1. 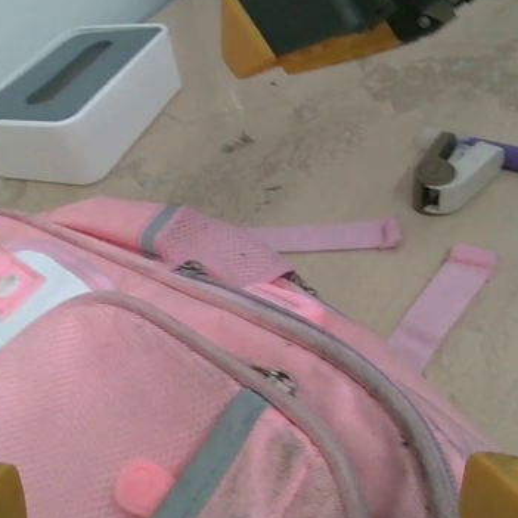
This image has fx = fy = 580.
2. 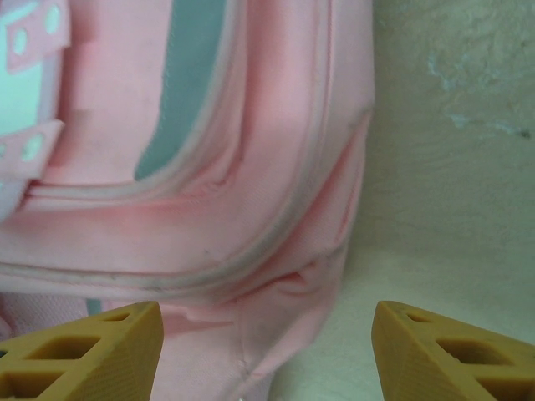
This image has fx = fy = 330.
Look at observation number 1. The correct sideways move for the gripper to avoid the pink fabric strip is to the left.
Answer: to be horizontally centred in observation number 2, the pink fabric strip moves right.
